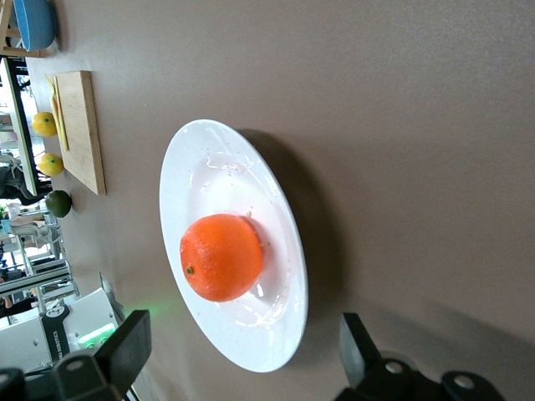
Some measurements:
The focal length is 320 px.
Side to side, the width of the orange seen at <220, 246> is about 6.6 cm.
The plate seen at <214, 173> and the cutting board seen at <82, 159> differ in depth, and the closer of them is the plate.
